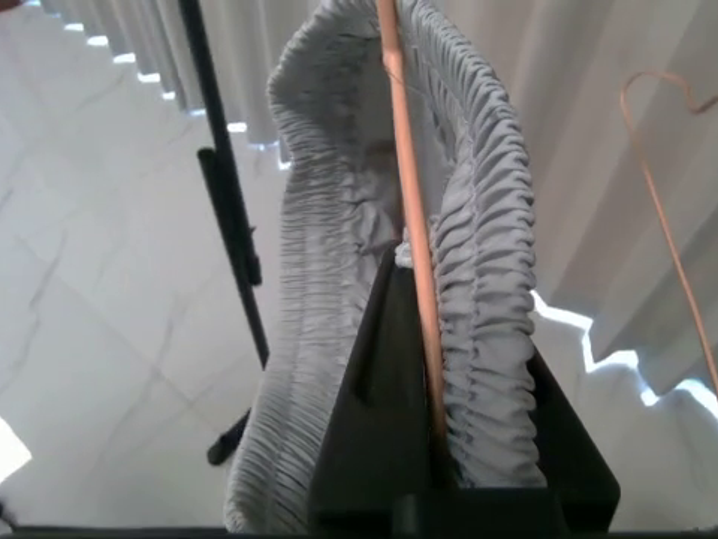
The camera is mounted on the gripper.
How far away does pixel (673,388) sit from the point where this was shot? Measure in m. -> 1.199 m or so.
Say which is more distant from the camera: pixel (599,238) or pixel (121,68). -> Pixel (121,68) is further.
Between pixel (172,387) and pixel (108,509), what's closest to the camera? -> Pixel (108,509) is nearer.
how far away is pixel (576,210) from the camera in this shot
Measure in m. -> Roughly 1.119 m from the viewpoint.
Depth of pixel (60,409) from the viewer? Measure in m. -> Around 1.183 m.
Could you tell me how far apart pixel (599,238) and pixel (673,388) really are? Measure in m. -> Somewhere around 0.462 m.
